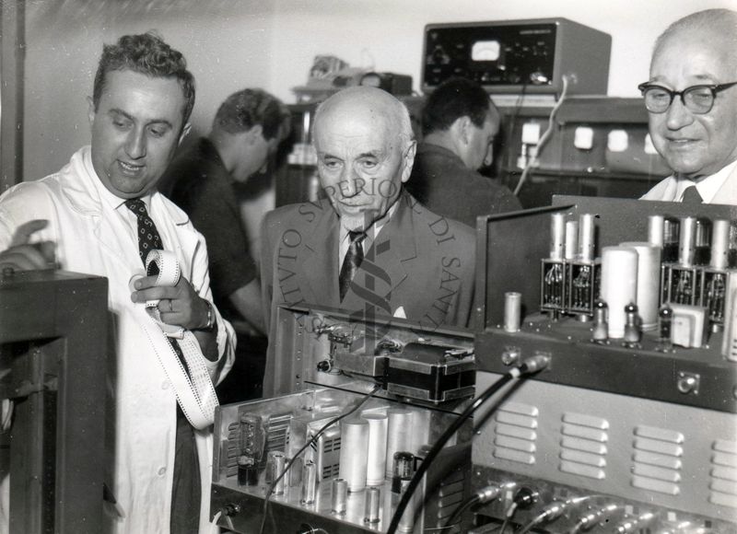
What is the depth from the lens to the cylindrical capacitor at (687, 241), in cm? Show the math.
Edges: (689, 216), (685, 267)
Real size across the line of sight ~ 7.0 cm
Size in pixels = sqrt((689 - 685)**2 + (267 - 216)**2) = 51 px
Focal length ~ 780 px
Distance = focal length * real size / size in pixels = 780 * 7.0 / 51 = 107.1 cm
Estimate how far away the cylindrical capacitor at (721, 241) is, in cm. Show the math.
Edges: (721, 219), (718, 270)
Real size across the line of sight ~ 6.9 cm
Size in pixels = sqrt((721 - 718)**2 + (270 - 219)**2) = 51 px
Distance = focal length * real size / size in pixels = 780 * 6.9 / 51 = 105.5 cm
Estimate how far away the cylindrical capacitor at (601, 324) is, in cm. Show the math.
Edges: (600, 299), (602, 343)
Real size across the line of sight ~ 5.8 cm
Size in pixels = sqrt((602 - 600)**2 + (343 - 299)**2) = 44 px
Distance = focal length * real size / size in pixels = 780 * 5.8 / 44 = 102.8 cm
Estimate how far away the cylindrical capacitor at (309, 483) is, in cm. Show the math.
Edges: (310, 461), (308, 505)
Real size across the line of sight ~ 7.3 cm
Size in pixels = sqrt((310 - 308)**2 + (505 - 461)**2) = 44 px
Distance = focal length * real size / size in pixels = 780 * 7.3 / 44 = 129.4 cm
